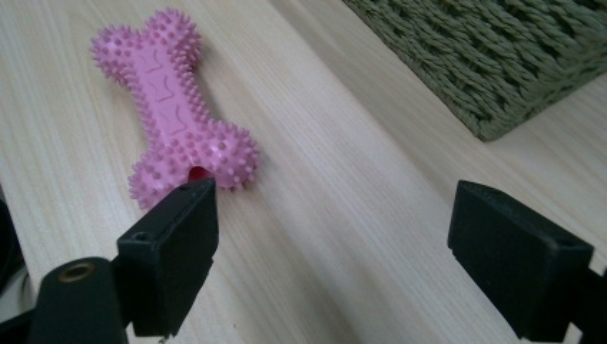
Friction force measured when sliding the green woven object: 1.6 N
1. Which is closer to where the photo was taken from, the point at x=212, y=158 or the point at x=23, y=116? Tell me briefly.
The point at x=212, y=158 is closer to the camera.
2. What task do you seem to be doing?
I may be about to pick up the pink bone toy, perhaps to put it in the green woven basket, but I can't be sure from one picture.
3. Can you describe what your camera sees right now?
A pink, spiky bone-shaped toy and the corner of a green woven basket-like object are on a light wood-grain surface, with my two black gripper fingers in the foreground.
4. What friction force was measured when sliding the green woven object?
The measured friction force was 1.6 N.
